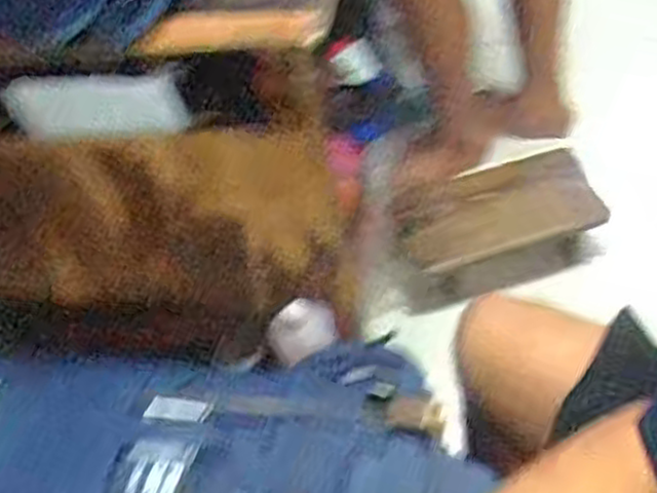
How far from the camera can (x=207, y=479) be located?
68.7 cm

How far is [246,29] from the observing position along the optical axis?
574 millimetres

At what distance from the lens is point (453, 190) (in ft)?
4.603

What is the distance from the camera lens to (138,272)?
43.66 inches

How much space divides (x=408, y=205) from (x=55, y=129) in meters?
0.614

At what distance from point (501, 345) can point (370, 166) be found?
2.881ft

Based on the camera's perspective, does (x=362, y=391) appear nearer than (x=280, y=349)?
Yes

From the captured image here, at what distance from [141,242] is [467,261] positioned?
1.808 feet

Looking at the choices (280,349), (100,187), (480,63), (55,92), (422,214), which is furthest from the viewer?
(480,63)

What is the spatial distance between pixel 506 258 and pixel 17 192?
31.22 inches

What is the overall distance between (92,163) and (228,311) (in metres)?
0.299

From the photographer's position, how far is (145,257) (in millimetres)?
1094

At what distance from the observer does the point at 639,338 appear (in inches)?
25.75

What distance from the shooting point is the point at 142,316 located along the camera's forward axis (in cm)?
115.4

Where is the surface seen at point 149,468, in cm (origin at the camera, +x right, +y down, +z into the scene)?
(-15.8, 19.6, 70.6)

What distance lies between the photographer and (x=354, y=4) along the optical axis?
1.443 m

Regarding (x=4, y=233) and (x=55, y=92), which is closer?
(x=55, y=92)

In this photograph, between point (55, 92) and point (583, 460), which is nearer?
point (583, 460)

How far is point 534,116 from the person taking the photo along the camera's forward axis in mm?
1589

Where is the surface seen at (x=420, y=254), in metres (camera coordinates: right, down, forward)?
(0.152, 0.013, 1.324)

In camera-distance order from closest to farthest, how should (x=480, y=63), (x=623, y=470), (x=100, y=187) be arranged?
(x=623, y=470)
(x=100, y=187)
(x=480, y=63)

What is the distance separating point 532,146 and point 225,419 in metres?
1.092

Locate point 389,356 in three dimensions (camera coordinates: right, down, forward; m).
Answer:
(0.055, 0.100, 0.725)
